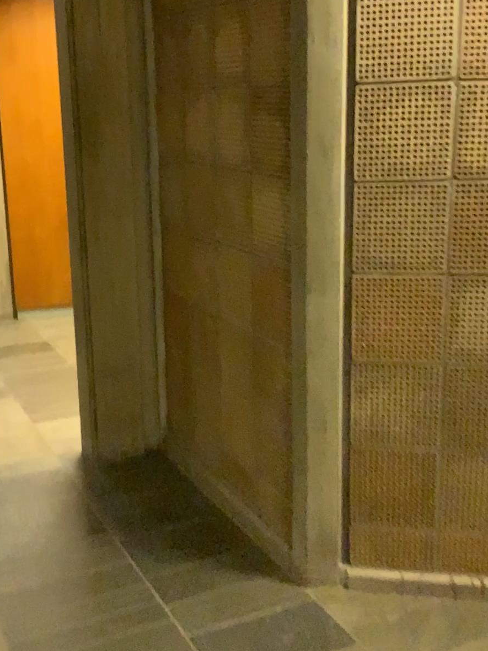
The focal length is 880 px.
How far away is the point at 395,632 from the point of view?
2476mm

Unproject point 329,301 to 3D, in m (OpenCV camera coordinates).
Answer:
(0.23, -0.06, 2.39)

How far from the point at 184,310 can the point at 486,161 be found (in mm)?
1338

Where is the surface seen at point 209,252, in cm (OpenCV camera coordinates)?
(-12, -25, 301)

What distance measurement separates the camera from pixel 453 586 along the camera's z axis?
8.56 feet

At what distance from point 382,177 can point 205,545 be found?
1369 mm

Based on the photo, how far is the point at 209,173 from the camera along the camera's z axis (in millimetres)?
2940

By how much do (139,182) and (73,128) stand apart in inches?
14.3

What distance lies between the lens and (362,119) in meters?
2.30

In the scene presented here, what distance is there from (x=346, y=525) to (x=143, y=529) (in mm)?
792

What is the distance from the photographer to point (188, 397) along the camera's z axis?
131 inches

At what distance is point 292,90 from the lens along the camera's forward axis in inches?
92.5

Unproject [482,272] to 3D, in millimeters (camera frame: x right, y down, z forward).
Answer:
(623, -139, 2353)

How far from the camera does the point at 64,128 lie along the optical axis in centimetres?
317

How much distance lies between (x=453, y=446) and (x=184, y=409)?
3.92 ft

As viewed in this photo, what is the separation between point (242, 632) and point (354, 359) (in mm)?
813

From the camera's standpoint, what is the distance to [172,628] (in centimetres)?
250

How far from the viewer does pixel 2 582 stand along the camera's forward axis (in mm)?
2717
